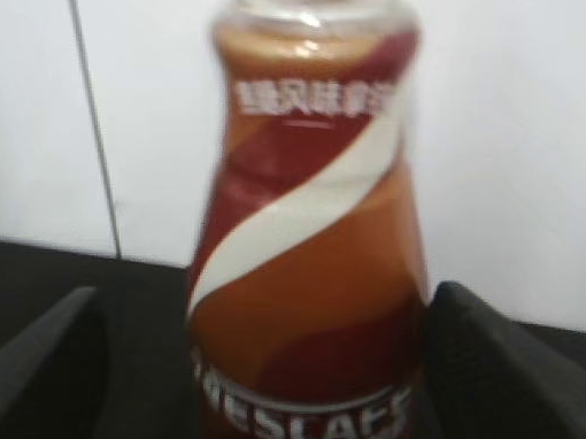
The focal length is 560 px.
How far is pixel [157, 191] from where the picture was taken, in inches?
9 inches
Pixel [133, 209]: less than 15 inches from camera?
yes
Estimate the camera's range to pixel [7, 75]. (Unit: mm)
231 millimeters
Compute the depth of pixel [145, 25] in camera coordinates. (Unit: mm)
205 millimeters
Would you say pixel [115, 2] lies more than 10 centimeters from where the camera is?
yes
